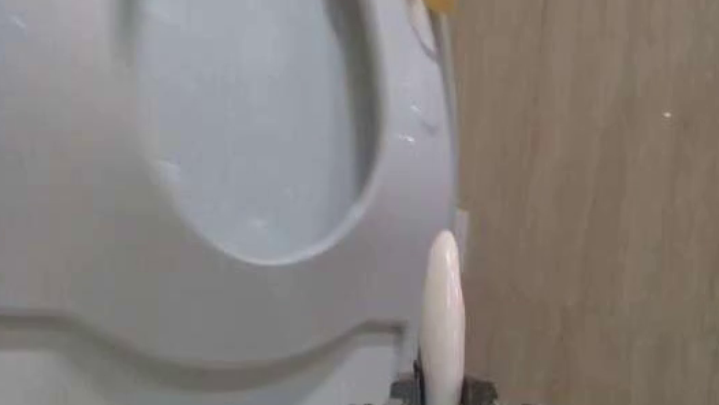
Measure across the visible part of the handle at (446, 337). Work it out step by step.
Real size ≈ 2.2 cm
Edges: (418, 337), (465, 337)
Size in pixels = 465 - 418 = 47 px
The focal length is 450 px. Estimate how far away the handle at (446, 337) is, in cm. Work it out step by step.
Depth = focal length * real size / size in pixels = 450 * 2.2 / 47 = 21.1 cm
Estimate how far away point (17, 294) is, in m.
0.23
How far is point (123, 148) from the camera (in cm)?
25.8
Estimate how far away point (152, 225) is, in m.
0.27
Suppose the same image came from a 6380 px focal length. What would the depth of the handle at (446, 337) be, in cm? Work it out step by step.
Depth = focal length * real size / size in pixels = 6380 * 2.2 / 47 = 298.6 cm
